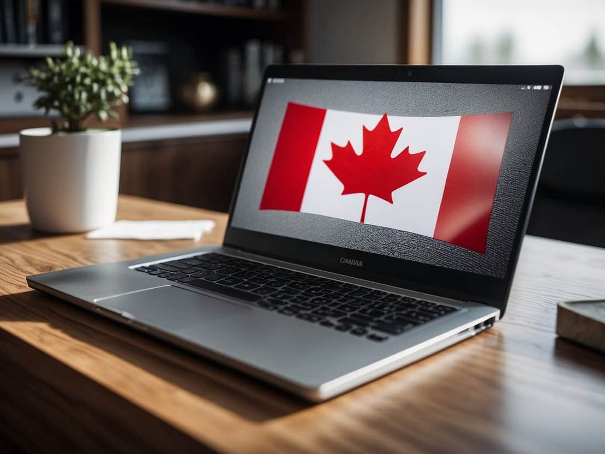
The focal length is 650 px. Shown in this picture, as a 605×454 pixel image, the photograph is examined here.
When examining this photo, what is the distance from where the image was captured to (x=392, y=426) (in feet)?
1.45

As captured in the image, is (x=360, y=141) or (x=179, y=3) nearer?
(x=360, y=141)

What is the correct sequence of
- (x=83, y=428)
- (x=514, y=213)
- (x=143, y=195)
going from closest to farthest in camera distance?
(x=83, y=428) < (x=514, y=213) < (x=143, y=195)

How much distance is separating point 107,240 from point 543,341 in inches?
27.3

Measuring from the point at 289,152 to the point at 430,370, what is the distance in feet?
1.43

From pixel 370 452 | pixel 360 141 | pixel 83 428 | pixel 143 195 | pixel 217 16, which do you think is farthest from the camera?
pixel 217 16

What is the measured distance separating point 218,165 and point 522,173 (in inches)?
95.2

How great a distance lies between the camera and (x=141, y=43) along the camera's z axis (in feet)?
9.89

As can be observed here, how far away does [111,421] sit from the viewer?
0.50 meters

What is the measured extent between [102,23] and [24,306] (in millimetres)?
2587

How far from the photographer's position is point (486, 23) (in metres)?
3.07

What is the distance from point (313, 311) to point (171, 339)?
0.14 meters

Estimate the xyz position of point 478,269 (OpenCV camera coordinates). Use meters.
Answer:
(0.18, 0.04, 0.67)

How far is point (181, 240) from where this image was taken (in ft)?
3.39

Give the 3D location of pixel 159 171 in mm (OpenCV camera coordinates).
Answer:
(-604, -233, 2735)

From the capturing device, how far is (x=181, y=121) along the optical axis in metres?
2.78

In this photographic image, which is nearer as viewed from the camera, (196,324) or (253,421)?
(253,421)

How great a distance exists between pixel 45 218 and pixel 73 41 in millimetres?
1677

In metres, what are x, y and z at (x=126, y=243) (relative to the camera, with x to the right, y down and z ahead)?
(-0.28, 0.03, 1.02)

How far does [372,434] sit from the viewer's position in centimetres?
43

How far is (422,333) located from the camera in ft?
1.85

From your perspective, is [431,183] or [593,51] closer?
[431,183]

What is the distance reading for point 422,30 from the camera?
10.3ft
